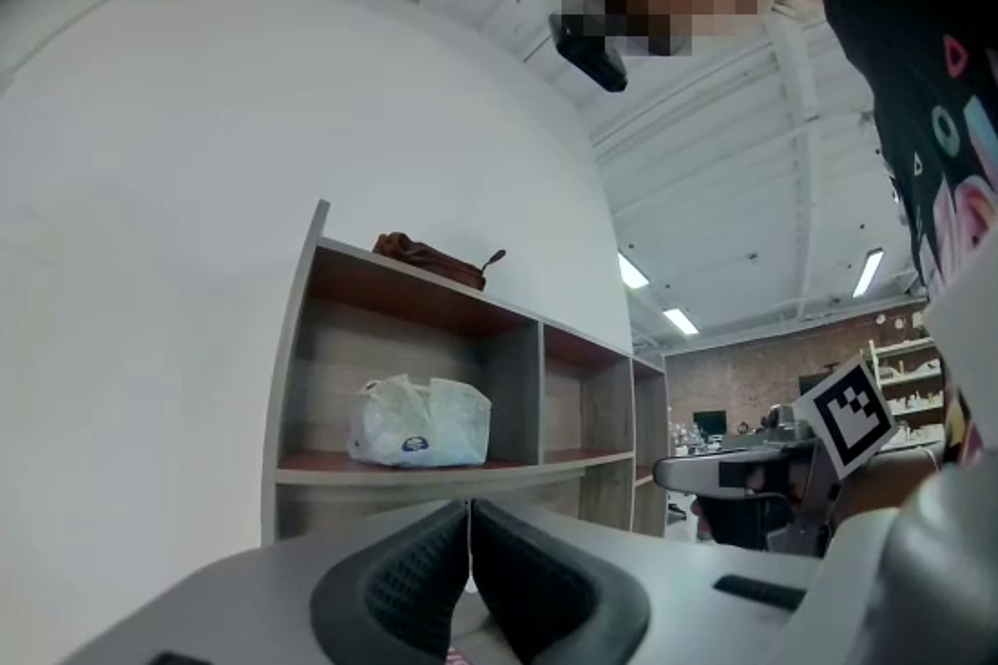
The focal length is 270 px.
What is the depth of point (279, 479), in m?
0.19
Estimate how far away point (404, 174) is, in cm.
44.9
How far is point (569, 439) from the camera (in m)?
0.61
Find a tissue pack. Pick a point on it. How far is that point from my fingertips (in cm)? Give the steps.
Where the fingertips would meet: pixel (486, 495), depth ≈ 11.0 cm
Tissue pack: pixel (417, 424), depth ≈ 28.1 cm
Forward = object depth - fingertip depth = 28.1 - 11.0 = 17.1 cm
Right of the fingertips ≈ -6.1 cm
Down from the fingertips ≈ 0.5 cm
Total distance = √(forward² + right² + down²) = √(17.1² + (-6.1)² + 0.5²) = 18.2 cm
